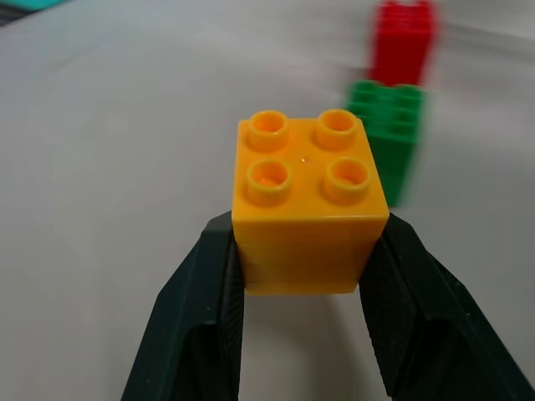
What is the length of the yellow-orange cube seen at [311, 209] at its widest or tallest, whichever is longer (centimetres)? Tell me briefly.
4.6 centimeters.
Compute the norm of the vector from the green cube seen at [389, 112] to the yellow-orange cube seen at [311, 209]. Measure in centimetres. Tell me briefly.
Somewhere around 7.4 centimeters.
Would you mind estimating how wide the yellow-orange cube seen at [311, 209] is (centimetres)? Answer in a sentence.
That'd be about 3.3 centimeters.
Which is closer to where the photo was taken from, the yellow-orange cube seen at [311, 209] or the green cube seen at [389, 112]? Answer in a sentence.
The yellow-orange cube is nearer.
